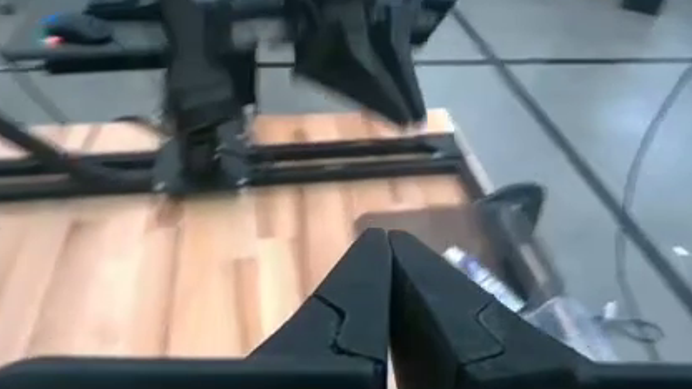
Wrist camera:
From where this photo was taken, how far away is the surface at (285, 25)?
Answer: 310 millimetres
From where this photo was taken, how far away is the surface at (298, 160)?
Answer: 784 millimetres
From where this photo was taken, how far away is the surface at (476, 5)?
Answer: 3731 millimetres
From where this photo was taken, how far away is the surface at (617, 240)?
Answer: 1972 millimetres
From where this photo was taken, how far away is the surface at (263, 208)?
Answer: 716 millimetres
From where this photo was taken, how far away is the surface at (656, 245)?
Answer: 1958 millimetres
